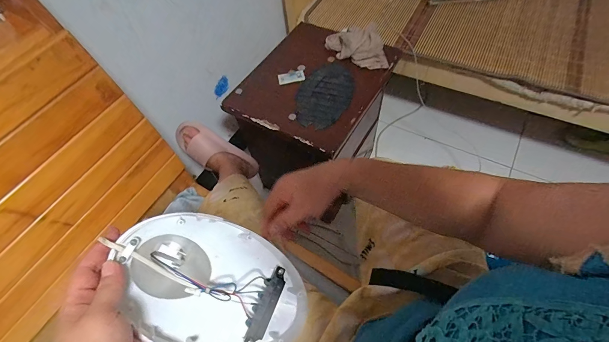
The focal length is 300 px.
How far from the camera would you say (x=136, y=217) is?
65.3 cm

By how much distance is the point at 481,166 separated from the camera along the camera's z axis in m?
1.112

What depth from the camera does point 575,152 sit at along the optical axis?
1078 mm

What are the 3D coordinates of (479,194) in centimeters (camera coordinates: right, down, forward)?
(20.9, 2.8, 35.8)

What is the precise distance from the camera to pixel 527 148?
110.1 cm

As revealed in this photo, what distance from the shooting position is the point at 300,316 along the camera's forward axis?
1.251 ft

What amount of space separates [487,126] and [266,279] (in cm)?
111.4

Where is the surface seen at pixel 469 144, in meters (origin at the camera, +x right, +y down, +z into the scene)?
(0.615, -0.099, 1.115)

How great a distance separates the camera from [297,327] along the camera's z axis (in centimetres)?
37.7

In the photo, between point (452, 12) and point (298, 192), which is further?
point (452, 12)

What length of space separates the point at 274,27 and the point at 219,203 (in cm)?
72.8

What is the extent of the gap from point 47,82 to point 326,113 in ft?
1.641

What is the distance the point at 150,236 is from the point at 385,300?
1.135 ft

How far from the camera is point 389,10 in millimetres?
1106

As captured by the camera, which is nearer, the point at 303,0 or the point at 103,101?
the point at 103,101

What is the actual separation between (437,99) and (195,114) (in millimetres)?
843

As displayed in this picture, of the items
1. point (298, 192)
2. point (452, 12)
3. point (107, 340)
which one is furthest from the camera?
point (452, 12)

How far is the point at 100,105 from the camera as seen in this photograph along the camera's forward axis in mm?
483

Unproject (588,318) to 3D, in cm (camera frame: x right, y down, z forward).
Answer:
(19.4, 10.1, 20.7)

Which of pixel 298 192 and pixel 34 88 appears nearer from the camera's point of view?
pixel 298 192

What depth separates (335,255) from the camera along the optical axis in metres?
0.639

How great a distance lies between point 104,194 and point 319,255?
43.3 centimetres

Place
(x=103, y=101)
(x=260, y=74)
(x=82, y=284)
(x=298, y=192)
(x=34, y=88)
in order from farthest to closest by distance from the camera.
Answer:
(x=260, y=74), (x=103, y=101), (x=34, y=88), (x=298, y=192), (x=82, y=284)
